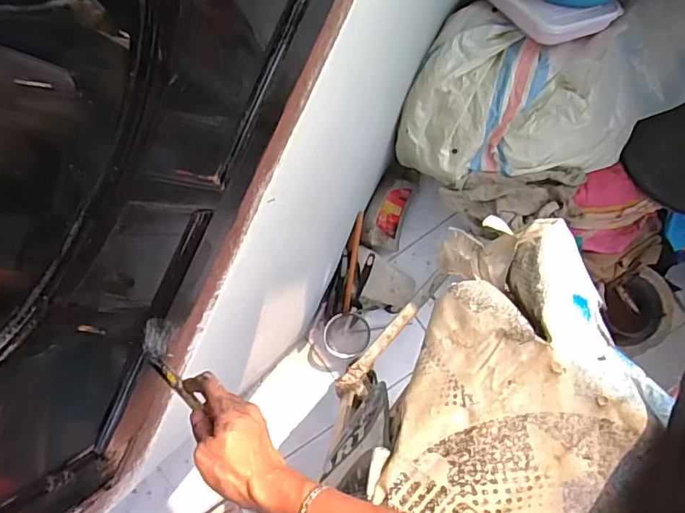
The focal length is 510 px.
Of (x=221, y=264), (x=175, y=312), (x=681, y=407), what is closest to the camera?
(x=681, y=407)

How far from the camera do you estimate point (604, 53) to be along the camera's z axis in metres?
0.955

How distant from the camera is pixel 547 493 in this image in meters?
0.433

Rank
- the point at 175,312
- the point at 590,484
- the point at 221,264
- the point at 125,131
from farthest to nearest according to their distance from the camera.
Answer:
the point at 221,264, the point at 175,312, the point at 590,484, the point at 125,131

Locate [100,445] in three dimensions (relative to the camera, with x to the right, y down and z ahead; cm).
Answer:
(-25.4, 20.0, 54.7)

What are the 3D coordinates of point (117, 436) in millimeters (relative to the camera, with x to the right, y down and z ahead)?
(-254, 204, 585)

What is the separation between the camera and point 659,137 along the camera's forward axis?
1.135 m

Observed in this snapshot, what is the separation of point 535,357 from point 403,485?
163 millimetres

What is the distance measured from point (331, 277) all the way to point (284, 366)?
34.7 centimetres

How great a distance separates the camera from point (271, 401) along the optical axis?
1.539 metres

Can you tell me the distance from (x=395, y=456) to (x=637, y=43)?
927 millimetres

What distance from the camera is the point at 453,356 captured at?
493mm

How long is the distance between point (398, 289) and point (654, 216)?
2.158 feet

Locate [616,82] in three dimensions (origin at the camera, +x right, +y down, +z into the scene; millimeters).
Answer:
(548, -349, 984)

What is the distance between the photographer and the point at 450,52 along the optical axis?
1027 mm

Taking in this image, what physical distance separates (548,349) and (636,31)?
2.689 ft

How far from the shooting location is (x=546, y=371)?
41.9 centimetres

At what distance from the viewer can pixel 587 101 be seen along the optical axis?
983 mm

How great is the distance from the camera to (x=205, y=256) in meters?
0.548

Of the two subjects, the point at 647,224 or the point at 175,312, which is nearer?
the point at 175,312

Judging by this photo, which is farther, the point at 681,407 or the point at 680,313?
the point at 680,313

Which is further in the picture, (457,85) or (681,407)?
(457,85)

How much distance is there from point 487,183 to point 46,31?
33.51 inches
